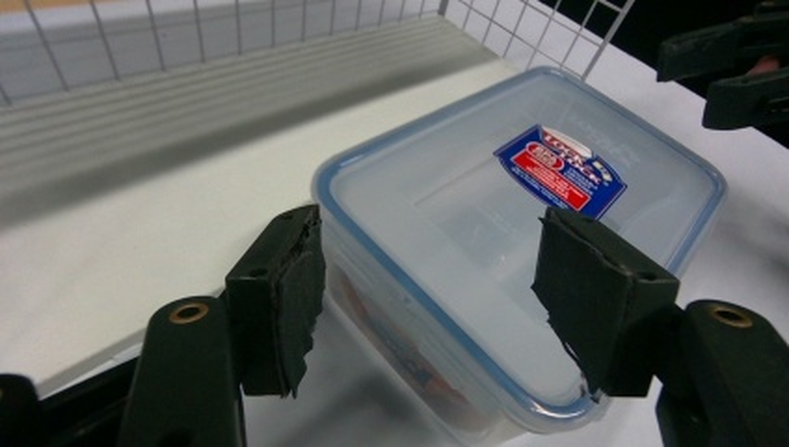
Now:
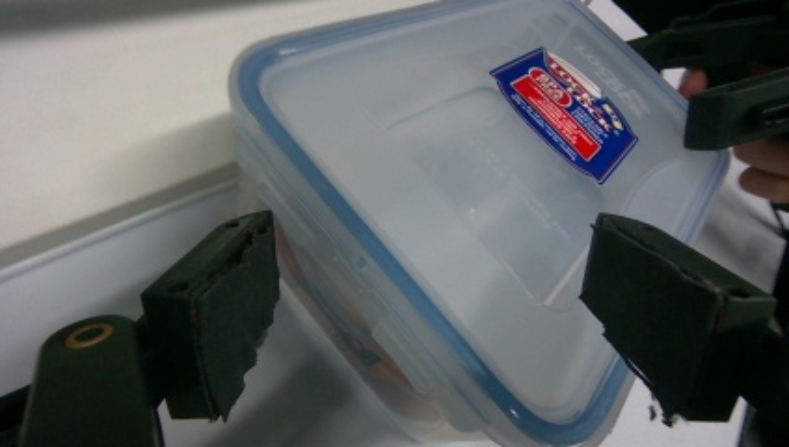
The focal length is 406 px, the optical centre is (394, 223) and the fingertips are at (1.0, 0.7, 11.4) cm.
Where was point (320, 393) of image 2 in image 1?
[385, 407]
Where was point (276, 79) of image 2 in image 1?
[341, 183]
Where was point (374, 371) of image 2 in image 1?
[429, 388]
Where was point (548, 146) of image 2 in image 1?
[543, 203]
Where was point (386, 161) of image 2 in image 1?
[417, 229]
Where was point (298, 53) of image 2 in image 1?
[354, 162]
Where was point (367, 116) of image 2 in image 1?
[402, 199]
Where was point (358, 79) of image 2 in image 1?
[394, 174]
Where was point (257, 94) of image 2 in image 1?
[329, 196]
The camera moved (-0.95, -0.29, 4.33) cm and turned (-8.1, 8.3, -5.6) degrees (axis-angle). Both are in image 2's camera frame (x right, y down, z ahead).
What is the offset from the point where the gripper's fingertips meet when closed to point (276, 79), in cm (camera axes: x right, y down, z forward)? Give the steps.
Match in image 1: (341, 183)
Lens distortion: small
Without the rotation = (341, 183) rotated by (8.1, -8.3, 5.6) degrees = (285, 113)
Disparity in y = 113 - 79 = 34 px
Pixels from centre = 113 - 223 = -110 px
Depth = (focal length × move down - pixels from centre × move ahead) / disparity = (406 × (-0.29) - (-110) × 4.33) / 34 = (-117.74 - (-476.3)) / 34 = 358.56 / 34 = 10.5 cm
Right of the camera = (x - centre x) × depth / focal length = (276 - 394) × 10.5 / 406 = -3.1 cm
Down from the camera = (y - centre y) × depth / focal length = (79 - 223) × 10.5 / 406 = -3.7 cm
Offset = (right, down, depth) - fingertips = (-3.1, -3.7, 10.5) - (1.0, 0.7, 11.4) = (-4.1, -4.4, -0.9) cm
If I closed now, would that point be between the fingertips? no
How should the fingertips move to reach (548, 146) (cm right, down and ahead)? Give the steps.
Match in image 1: (543, 203)
Lens distortion: small
Without the rotation = (543, 203) rotated by (8.1, -8.3, 5.6) degrees = (485, 158)
Disparity in x = 485 - 548 = -63 px
Pixels from centre = 485 - 394 = 91 px
Depth = (focal length × move right - pixels from centre × move ahead) / disparity = (406 × (-0.95) - 91 × 4.33) / (-63) = (-385.7 - 394.03) / (-63) = -779.73 / (-63) = 12.4 cm
Right of the camera = (x - centre x) × depth / focal length = (548 - 394) × 12.4 / 406 = 4.7 cm
Down from the camera = (y - centre y) × depth / focal length = (146 - 223) × 12.4 / 406 = -2.4 cm
Offset = (right, down, depth) - fingertips = (4.7, -2.4, 12.4) - (1.0, 0.7, 11.4) = (3.7, -3.1, 1.0) cm
If I closed now, would that point be between the fingertips? no
